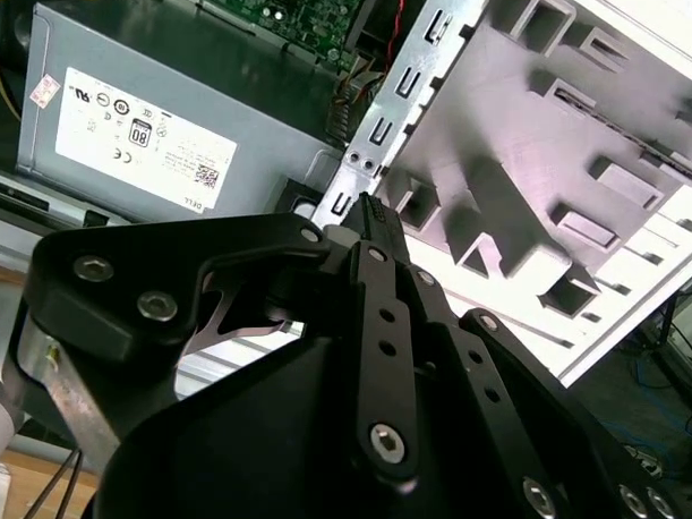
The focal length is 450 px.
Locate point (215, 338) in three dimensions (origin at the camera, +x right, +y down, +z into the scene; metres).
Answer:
(-0.031, 0.018, 0.105)

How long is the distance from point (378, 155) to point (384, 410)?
13.8cm

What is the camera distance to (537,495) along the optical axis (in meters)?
0.07

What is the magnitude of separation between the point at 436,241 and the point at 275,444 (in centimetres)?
35.7

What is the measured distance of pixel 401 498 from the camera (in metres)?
0.06

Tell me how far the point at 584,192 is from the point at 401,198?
159 mm

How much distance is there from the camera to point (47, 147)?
8.08 inches

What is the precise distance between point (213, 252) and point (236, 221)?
0.049 feet

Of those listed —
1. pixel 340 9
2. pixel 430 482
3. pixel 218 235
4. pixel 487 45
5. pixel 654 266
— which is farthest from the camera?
pixel 654 266

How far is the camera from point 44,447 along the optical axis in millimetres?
832

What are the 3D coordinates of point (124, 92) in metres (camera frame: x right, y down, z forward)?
(-0.097, -0.073, 0.192)

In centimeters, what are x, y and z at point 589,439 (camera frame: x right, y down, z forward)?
(4.7, 3.5, 8.8)

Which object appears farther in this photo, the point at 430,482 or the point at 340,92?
the point at 340,92

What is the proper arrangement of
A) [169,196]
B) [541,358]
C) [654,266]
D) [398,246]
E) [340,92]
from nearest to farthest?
[398,246], [169,196], [340,92], [654,266], [541,358]

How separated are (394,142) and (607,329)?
390 millimetres

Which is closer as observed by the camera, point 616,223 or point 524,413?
point 524,413

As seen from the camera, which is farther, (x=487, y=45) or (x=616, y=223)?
(x=616, y=223)

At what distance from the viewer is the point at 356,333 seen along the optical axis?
0.09m

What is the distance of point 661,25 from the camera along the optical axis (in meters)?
0.31

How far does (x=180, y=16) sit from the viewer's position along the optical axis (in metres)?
0.26

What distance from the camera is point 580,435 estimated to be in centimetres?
8.9

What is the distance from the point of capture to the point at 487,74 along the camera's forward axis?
12.82 inches

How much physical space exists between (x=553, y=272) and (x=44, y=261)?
243mm
